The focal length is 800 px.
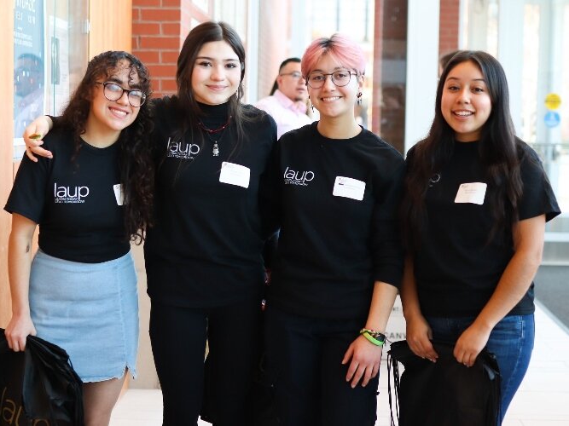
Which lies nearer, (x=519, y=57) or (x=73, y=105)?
(x=73, y=105)

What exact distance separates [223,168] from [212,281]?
0.35 metres

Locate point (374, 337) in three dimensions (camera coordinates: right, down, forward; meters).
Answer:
(0.26, 0.36, 2.32)

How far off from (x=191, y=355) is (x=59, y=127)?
2.65 feet

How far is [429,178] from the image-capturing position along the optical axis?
91.4 inches

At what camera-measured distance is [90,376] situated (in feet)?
8.09

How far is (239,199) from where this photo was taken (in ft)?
8.06

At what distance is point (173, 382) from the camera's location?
255cm

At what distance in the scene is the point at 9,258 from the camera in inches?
90.0

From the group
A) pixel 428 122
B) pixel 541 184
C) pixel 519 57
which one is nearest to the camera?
pixel 541 184

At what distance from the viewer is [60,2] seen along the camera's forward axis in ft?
11.5

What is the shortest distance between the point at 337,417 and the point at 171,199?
0.82 meters

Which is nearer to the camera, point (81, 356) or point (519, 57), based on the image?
point (81, 356)

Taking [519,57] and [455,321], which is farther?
[519,57]

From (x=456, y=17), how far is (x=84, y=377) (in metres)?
4.92

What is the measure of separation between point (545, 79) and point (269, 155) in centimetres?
711

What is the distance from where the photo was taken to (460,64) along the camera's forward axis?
234cm

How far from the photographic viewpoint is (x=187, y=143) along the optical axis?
2487mm

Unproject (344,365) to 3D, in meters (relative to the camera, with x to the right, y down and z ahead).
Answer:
(0.18, 0.45, 2.36)

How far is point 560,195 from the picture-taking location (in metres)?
9.03

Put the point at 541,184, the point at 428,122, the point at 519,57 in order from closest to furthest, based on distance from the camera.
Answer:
the point at 541,184
the point at 428,122
the point at 519,57

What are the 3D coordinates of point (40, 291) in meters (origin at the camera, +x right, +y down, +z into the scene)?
(-0.72, 0.23, 2.37)

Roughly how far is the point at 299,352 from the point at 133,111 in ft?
2.86
